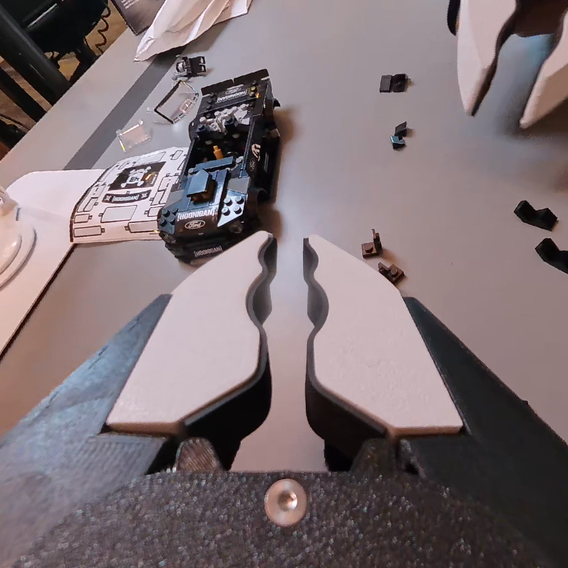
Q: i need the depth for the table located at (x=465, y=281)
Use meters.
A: 0.173 m or so.
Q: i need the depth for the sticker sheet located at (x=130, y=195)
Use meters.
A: 0.292 m or so.
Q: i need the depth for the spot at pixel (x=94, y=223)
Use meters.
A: 0.291 m or so.
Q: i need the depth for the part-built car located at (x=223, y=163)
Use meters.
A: 0.244 m or so.
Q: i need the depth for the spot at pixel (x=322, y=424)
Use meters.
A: 0.075 m or so.
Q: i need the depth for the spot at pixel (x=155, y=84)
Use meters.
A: 0.411 m or so.
